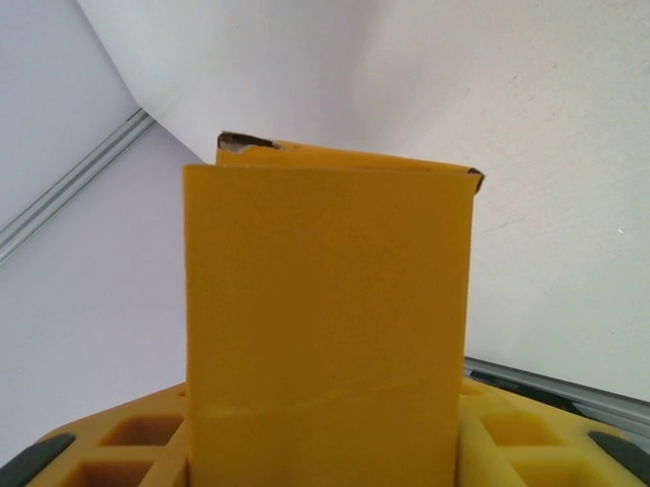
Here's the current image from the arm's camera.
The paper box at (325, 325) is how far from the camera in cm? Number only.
5.9
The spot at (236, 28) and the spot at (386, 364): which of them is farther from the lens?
spot at (236, 28)
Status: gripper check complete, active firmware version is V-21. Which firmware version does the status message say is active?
The active firmware version is V-21.
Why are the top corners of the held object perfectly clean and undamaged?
They aren't; the top corners look worn, with dark, torn patches.
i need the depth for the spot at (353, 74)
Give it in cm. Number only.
23.8
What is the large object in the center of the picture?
It looks like a yellow-orange cardboard box.
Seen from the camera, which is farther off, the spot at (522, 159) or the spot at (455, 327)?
spot at (522, 159)
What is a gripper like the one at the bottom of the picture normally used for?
It is normally used for grasping and holding objects.
